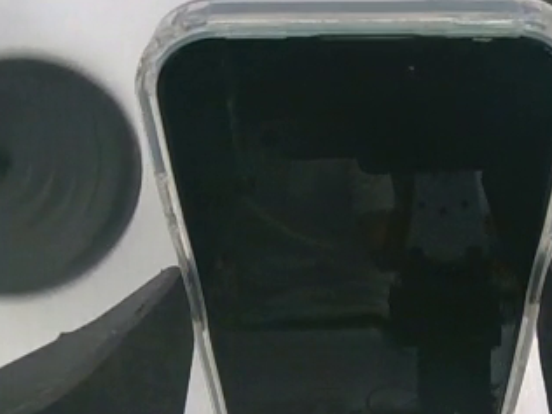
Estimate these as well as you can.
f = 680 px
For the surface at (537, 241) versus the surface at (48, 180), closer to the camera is the surface at (537, 241).
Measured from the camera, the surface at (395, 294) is 136 mm away.
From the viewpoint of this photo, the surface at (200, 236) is 131 mm away.
